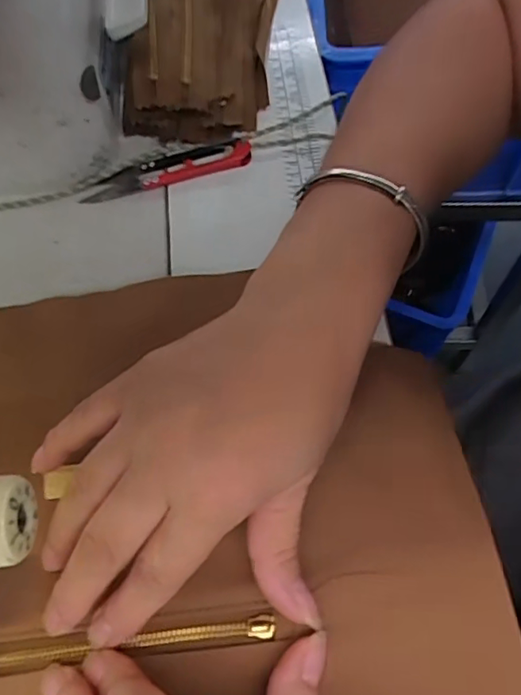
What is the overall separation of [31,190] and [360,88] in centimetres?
20.0

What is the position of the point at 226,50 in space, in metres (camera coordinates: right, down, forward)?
(-0.024, -0.204, 0.378)

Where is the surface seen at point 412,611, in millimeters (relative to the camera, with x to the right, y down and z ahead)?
(60, 104, 214)

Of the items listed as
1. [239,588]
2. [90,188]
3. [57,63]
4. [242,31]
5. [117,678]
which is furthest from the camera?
[242,31]

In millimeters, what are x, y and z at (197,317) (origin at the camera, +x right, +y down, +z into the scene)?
(-33, -15, 280)

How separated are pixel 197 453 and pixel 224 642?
86 millimetres

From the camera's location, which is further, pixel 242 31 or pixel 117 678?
pixel 242 31

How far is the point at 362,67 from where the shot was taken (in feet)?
1.622

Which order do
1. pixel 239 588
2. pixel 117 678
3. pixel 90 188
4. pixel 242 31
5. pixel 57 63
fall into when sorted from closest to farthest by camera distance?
pixel 117 678 → pixel 239 588 → pixel 57 63 → pixel 90 188 → pixel 242 31

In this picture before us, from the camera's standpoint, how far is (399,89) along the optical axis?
26.3 cm

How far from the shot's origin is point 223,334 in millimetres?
217

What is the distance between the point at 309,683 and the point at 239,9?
1.381 feet

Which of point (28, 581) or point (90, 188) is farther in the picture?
point (90, 188)

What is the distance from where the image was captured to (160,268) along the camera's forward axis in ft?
0.995

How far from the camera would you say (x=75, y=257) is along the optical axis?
0.312 meters

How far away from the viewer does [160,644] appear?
0.216 m

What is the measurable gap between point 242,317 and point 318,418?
0.169ft

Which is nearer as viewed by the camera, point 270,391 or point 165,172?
point 270,391

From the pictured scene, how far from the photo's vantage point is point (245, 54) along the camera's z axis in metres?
0.388

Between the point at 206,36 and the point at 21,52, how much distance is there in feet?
0.503

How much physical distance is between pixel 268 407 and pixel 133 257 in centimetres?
15.4

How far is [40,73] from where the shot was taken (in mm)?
275

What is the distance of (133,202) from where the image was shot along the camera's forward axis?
1.080 feet
